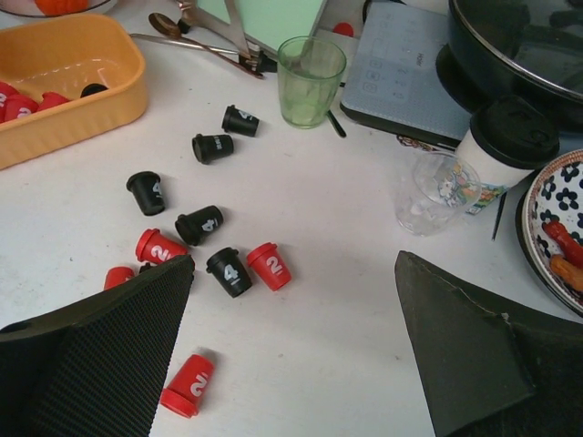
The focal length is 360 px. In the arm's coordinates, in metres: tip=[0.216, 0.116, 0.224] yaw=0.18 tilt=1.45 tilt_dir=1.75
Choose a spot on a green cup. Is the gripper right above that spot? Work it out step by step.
Green cup: pixel (312, 63)
Going straight down, the gripper lands at: (271, 365)
Gap right in the picture ≈ 0.038 m
Gap up in the picture ≈ 0.357 m
Picture right, in the arm's axes = (cos(yaw), sin(yaw)) = (cos(0.18), sin(0.18)) = (0.984, 0.179)
Picture up, in the arm's axes = (-sin(yaw), cos(yaw)) = (-0.179, 0.984)
Move = gap right × picture right + gap up × picture up = 0.038 × (0.984, 0.179) + 0.357 × (-0.179, 0.984) = (-0.027, 0.358) m
Target = tip + move = (0.216, 0.116) + (-0.027, 0.358) = (0.189, 0.474) m
Length of the move = √((-0.027)² + 0.358²) = 0.359 m
Lined up (within 0.02 m)? 0.359 ≥ 0.02, so no
